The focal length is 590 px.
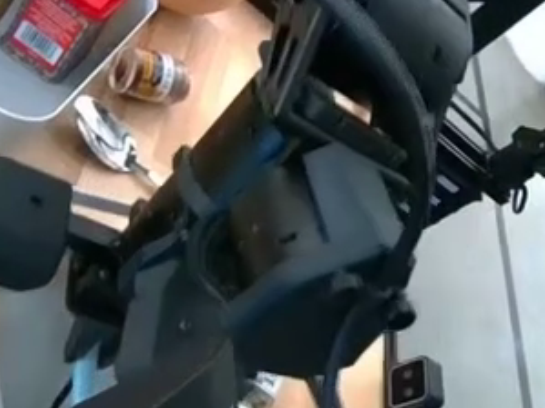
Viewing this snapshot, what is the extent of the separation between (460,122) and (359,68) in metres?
0.783

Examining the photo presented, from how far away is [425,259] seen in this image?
2279mm

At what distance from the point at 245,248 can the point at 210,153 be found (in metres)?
0.053

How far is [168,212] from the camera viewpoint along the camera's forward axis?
10.76 inches

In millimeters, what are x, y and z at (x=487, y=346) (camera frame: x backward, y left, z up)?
(-2257, -871, -579)

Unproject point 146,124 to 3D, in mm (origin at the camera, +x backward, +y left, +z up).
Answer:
(-535, 102, 66)

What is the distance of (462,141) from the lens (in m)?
0.916

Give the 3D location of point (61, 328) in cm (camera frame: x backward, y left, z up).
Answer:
(-39.4, 13.0, -7.9)

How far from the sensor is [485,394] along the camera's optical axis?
6.886ft

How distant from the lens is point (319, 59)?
220 millimetres

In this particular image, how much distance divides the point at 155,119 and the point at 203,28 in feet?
0.518

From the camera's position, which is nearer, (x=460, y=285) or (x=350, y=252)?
(x=350, y=252)

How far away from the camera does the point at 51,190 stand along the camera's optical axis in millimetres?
308

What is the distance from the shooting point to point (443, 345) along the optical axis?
2.092 metres

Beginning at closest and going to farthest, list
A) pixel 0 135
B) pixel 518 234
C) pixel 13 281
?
1. pixel 13 281
2. pixel 0 135
3. pixel 518 234

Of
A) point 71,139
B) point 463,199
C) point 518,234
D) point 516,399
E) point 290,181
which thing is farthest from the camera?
point 518,234

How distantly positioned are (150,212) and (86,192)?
0.615 feet

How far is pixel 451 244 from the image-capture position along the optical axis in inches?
96.81

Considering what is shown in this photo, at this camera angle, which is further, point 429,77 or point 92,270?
point 92,270

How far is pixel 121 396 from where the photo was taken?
0.272 ft

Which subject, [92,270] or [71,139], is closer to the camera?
[92,270]

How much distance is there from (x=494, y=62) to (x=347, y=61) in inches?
159.38

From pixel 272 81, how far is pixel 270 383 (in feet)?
0.852
